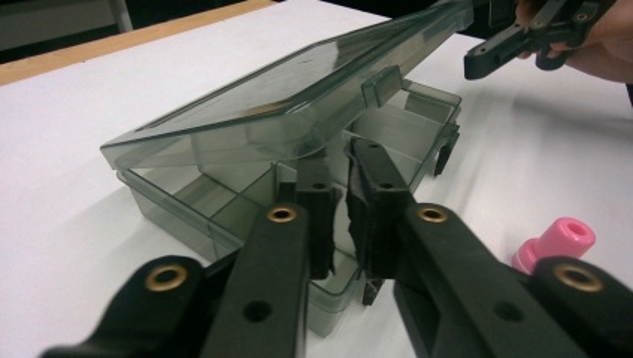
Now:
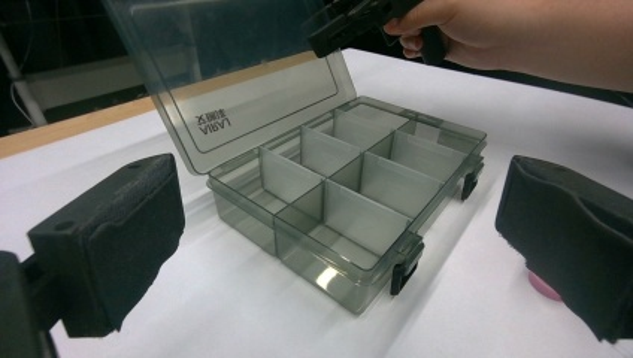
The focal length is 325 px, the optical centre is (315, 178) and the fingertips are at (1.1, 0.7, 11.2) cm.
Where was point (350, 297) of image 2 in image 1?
[316, 322]
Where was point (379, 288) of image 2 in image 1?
[349, 302]
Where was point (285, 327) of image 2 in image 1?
out of view
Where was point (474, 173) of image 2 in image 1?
[449, 146]
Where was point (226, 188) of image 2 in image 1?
[143, 183]
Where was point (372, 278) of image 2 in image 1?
[341, 302]
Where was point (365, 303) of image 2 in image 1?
[333, 325]
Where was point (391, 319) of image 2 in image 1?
[366, 335]
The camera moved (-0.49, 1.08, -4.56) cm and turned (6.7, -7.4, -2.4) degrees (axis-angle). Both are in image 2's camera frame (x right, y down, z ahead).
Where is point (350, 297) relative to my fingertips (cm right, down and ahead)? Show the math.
Match in image 1: (316, 322)
Lens distortion: small
Corrected for the turn = (316, 322) rotated by (-6.7, 7.4, 2.4) degrees = (352, 372)
Disparity in y = 372 - 297 = 75 px
Pixels from centre = 372 - 178 = 194 px
Depth = (focal length * move down - pixels from centre * move ahead) / disparity = (325 * 1.08 - 194 * (-4.56)) / 75 = (351 - (-884.64)) / 75 = 1235.64 / 75 = 16.5 cm
Right of the camera = (x - centre x) * depth / focal length = (350 - 315) * 16.5 / 325 = 1.8 cm
Down from the camera = (y - centre y) * depth / focal length = (297 - 178) * 16.5 / 325 = 6.0 cm
Offset = (right, down, depth) - fingertips = (1.8, 6.0, 16.5) - (1.1, 0.7, 11.2) = (0.7, 5.3, 5.3) cm
Would the fingertips close on that exact spot? no
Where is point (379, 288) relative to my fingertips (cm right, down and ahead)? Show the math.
Match in image 1: (349, 302)
Lens distortion: small
Corrected for the turn = (349, 302) rotated by (-6.7, 7.4, 2.4) degrees = (389, 354)
Disparity in y = 354 - 288 = 66 px
Pixels from centre = 354 - 178 = 176 px
Depth = (focal length * move down - pixels from centre * move ahead) / disparity = (325 * 1.08 - 176 * (-4.56)) / 66 = (351 - (-802.56)) / 66 = 1153.56 / 66 = 17.5 cm
Right of the camera = (x - centre x) * depth / focal length = (379 - 315) * 17.5 / 325 = 3.4 cm
Down from the camera = (y - centre y) * depth / focal length = (288 - 178) * 17.5 / 325 = 5.9 cm
Offset = (right, down, depth) - fingertips = (3.4, 5.9, 17.5) - (1.1, 0.7, 11.2) = (2.3, 5.2, 6.3) cm
Would the fingertips close on that exact spot? no
